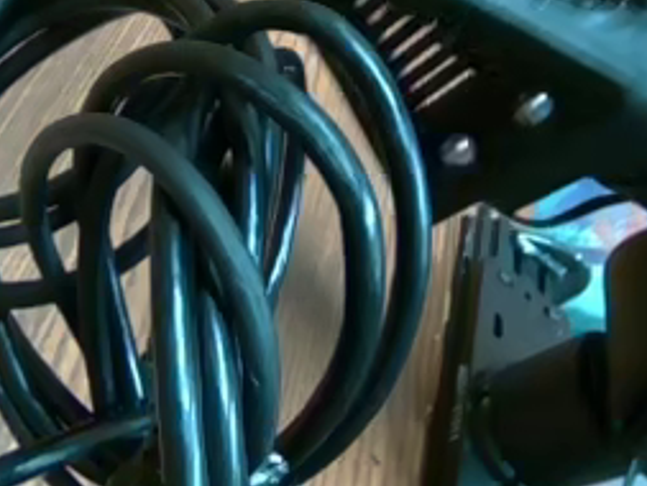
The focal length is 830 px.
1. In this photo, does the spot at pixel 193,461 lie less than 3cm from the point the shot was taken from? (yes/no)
No.
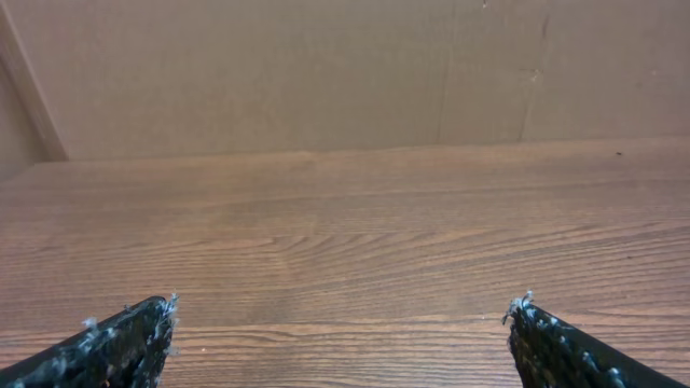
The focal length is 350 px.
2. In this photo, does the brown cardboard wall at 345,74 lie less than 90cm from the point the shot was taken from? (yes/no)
Yes.
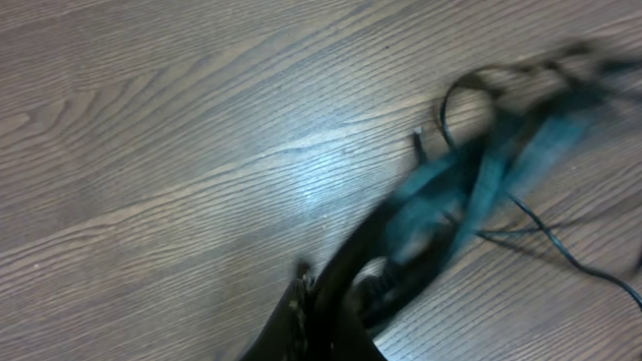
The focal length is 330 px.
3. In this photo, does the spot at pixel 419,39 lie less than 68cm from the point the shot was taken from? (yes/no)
Yes.
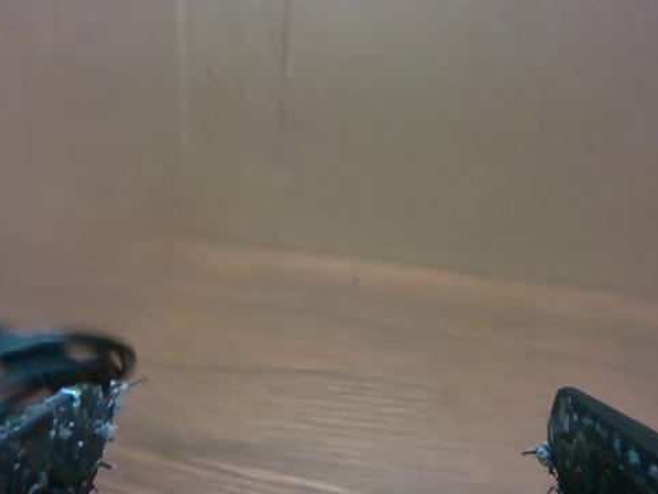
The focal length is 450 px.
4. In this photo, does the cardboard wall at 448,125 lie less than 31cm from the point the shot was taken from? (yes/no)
No.
